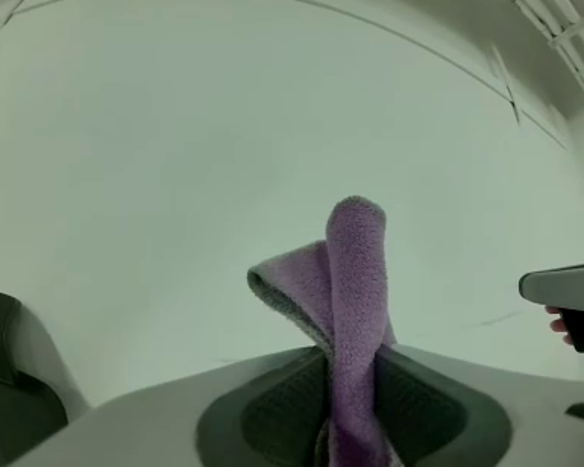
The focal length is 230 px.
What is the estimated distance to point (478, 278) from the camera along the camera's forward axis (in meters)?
0.56

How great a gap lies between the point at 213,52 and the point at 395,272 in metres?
0.77

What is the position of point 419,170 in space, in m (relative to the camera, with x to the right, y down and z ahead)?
(0.366, -0.190, 0.584)

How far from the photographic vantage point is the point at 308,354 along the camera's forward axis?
3.82 inches

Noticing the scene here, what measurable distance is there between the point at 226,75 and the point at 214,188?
0.32 metres

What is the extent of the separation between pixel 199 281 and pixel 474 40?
1.99 meters

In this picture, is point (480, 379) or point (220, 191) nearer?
point (480, 379)

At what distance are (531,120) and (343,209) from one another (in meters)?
1.77

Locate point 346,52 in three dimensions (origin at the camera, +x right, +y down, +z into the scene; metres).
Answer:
(0.150, -0.602, 0.622)

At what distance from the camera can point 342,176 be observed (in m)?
0.54

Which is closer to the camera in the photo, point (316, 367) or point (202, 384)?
point (202, 384)

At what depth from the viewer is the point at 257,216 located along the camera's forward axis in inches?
19.24

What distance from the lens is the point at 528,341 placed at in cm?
55.8

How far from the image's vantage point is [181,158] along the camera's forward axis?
0.48 m

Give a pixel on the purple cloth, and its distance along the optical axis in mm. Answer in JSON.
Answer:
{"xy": [357, 302], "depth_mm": 96}

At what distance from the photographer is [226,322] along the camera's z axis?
17.34 inches

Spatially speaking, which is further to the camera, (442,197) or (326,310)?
(442,197)

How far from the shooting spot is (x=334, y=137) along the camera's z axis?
0.55 metres
